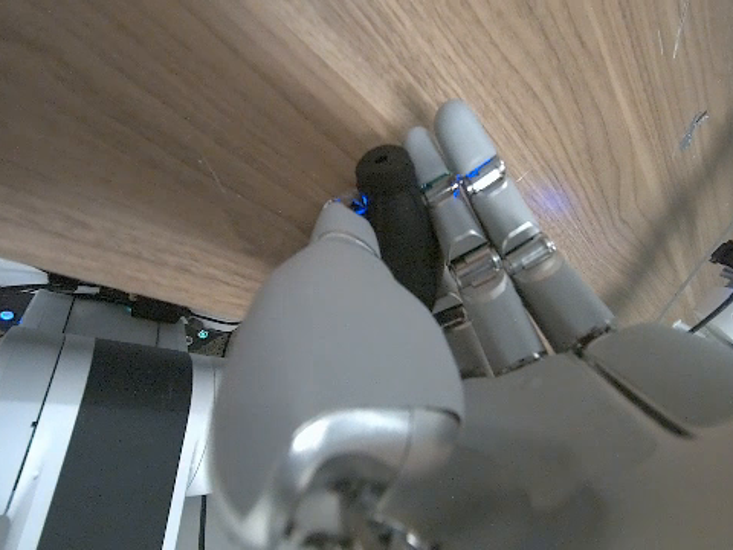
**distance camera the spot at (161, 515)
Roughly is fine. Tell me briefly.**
The spot at (161, 515) has a depth from the camera of 34 cm.

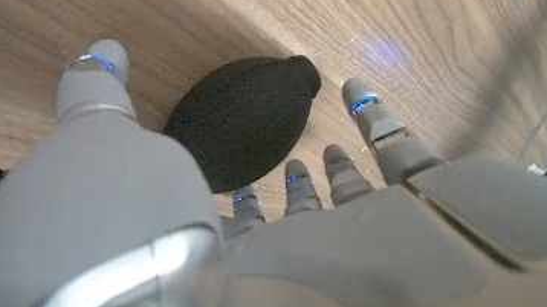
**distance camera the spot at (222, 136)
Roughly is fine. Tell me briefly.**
The spot at (222, 136) has a depth from the camera of 15 cm.

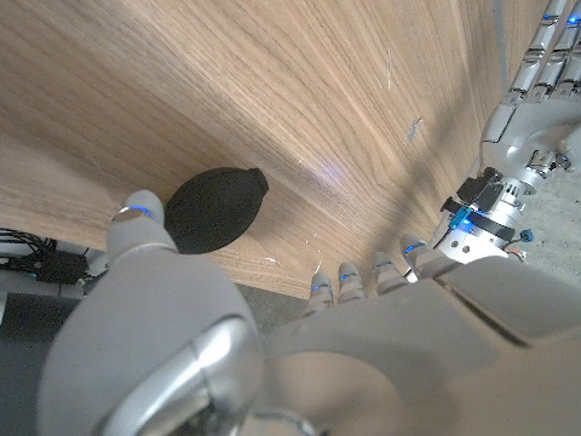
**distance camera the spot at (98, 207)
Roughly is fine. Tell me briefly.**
The spot at (98, 207) has a depth from the camera of 18 cm.

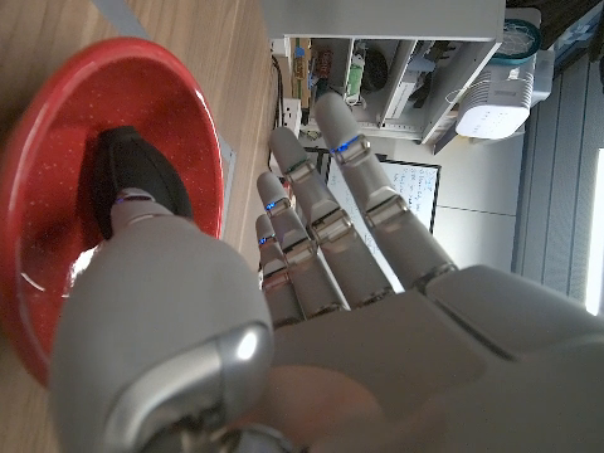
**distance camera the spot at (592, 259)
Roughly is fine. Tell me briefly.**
The spot at (592, 259) has a depth from the camera of 158 cm.

